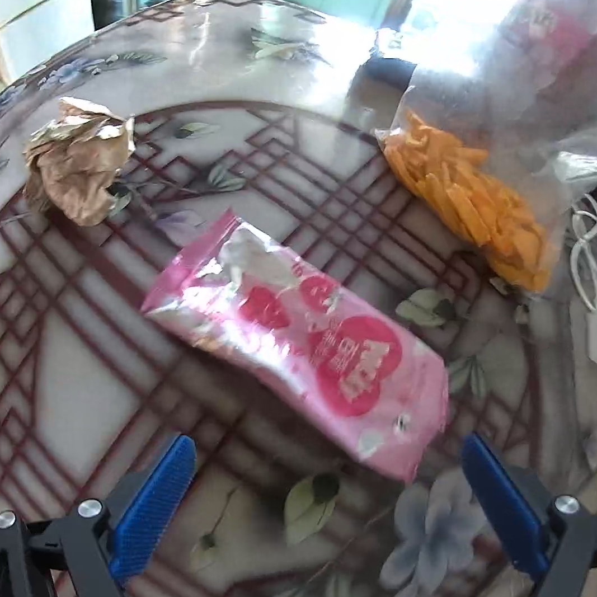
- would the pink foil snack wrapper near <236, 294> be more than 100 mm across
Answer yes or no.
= no
